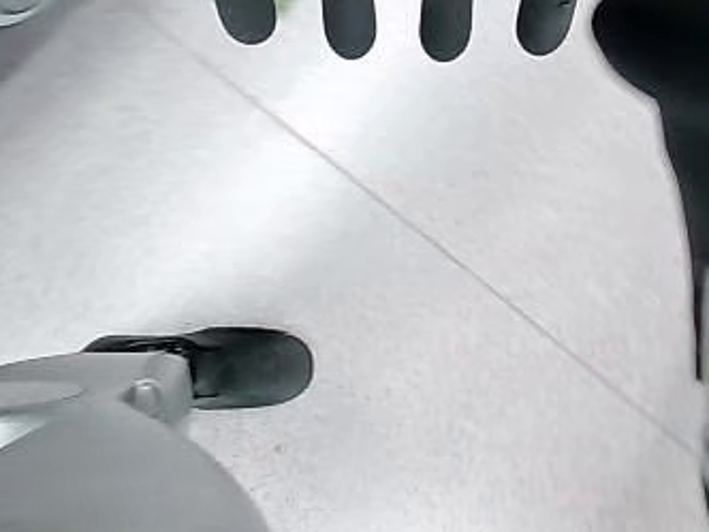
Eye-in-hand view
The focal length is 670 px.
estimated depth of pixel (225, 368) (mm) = 634
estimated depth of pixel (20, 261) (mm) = 673
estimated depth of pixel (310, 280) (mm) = 710
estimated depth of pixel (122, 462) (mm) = 175
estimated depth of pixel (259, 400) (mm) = 655
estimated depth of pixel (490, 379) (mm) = 714
